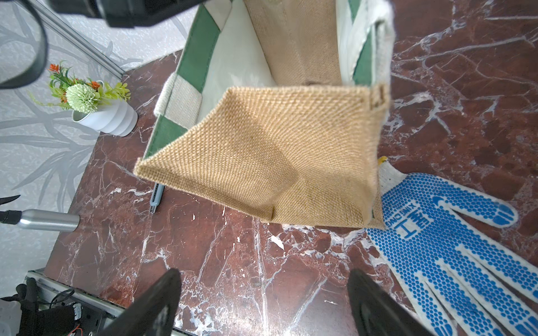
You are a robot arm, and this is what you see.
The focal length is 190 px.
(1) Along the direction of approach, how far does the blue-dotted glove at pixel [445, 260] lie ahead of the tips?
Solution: Roughly 9.6 cm.
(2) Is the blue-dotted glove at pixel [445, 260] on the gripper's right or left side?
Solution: Right.
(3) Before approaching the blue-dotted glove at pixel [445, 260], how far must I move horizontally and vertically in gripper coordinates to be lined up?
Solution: 21.9 cm to the right and 10.5 cm down.
